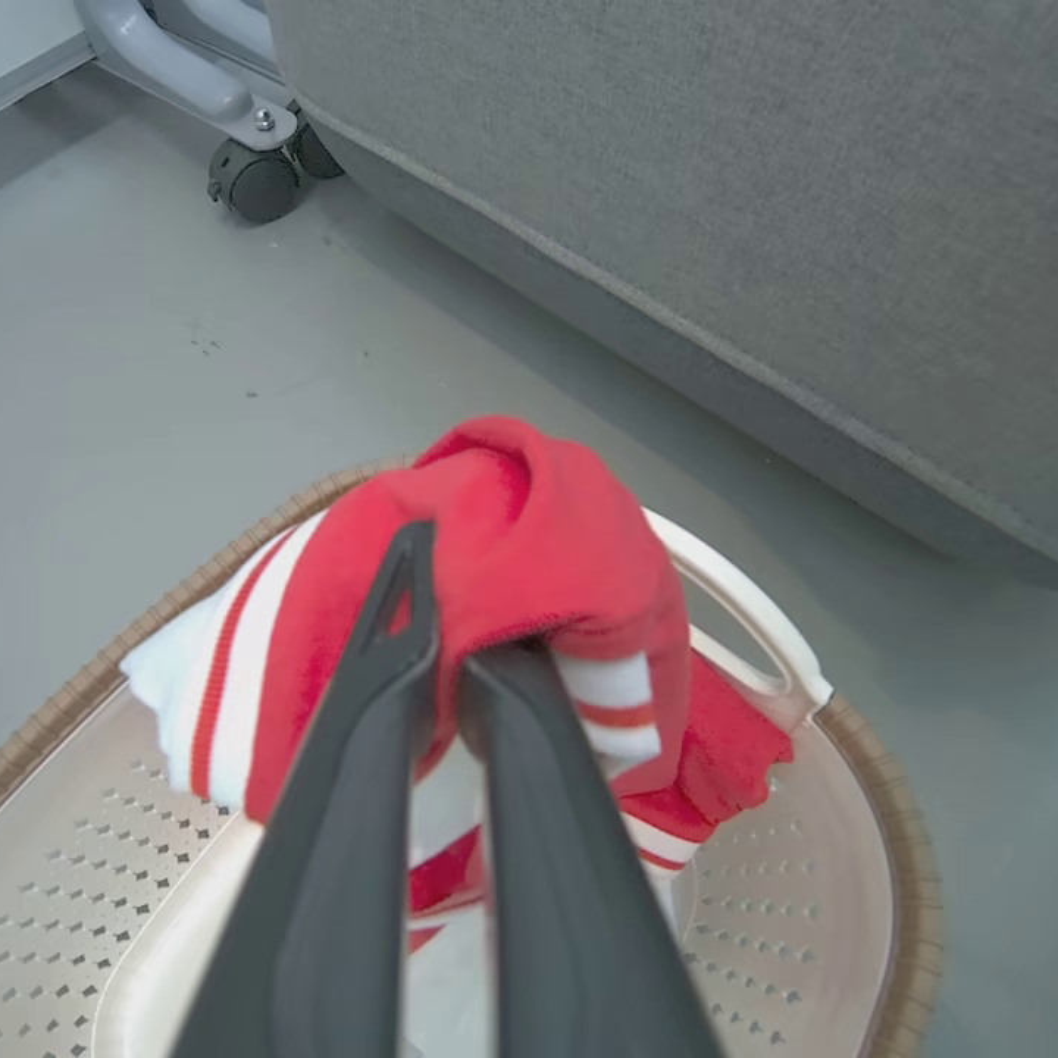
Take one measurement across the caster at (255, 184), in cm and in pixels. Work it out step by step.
True size ≈ 6.2 cm
Edges: (208, 173), (295, 195)
Size in pixels = √((295 − 208)² + (195 − 173)²) = 90 px
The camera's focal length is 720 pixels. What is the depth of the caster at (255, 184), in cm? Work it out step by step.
Depth = focal length × true size / size in pixels = 720 × 6.2 / 90 = 49.6 cm
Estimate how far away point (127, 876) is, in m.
0.277
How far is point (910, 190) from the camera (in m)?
0.224
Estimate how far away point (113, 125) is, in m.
0.601
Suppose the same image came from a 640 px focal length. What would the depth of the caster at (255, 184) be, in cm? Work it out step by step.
Depth = focal length × true size / size in pixels = 640 × 6.2 / 90 = 44.1 cm
